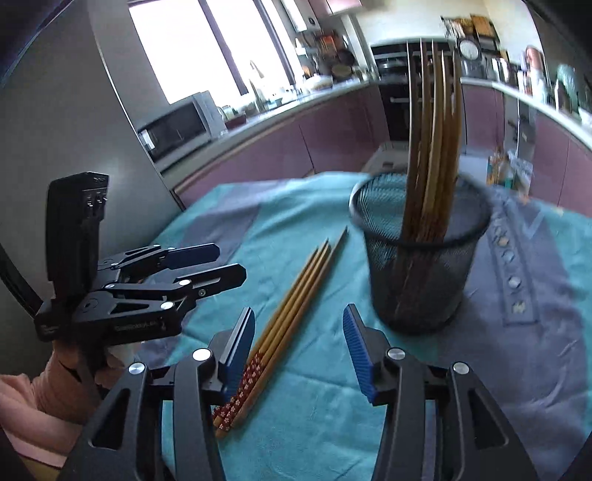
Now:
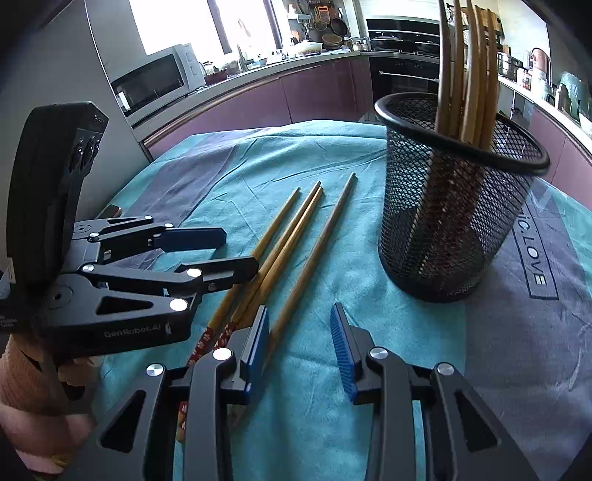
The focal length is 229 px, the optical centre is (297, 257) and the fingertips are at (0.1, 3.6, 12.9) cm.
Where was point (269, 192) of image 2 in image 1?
[289, 248]
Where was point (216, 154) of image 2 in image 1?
[242, 211]
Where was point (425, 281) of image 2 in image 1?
[405, 317]
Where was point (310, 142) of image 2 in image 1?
[321, 199]
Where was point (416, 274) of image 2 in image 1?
[397, 311]
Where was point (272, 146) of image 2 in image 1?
[290, 204]
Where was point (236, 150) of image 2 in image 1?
[259, 208]
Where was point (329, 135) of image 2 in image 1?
[336, 190]
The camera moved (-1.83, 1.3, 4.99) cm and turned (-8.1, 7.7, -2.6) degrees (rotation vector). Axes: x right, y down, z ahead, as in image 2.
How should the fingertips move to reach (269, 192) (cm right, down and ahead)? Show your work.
In image 1: (289, 248)
Lens distortion: too large to triangulate
Depth: about 21.2 cm
Right of the camera: about -2.7 cm
Down from the camera: about -6.2 cm
Offset = (right, down, depth) - fingertips = (-2.7, -6.2, 21.2) - (0.1, 3.6, 12.9) = (-2.8, -9.8, 8.3) cm
Between the fingers? no
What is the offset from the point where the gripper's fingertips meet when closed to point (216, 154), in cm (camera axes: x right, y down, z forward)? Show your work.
In image 1: (242, 211)
Lens distortion: too large to triangulate
Depth: about 28.2 cm
Right of the camera: about -11.4 cm
Down from the camera: about -14.4 cm
Offset = (right, down, depth) - fingertips = (-11.4, -14.4, 28.2) - (0.1, 3.6, 12.9) = (-11.5, -18.0, 15.3) cm
Between the fingers? no
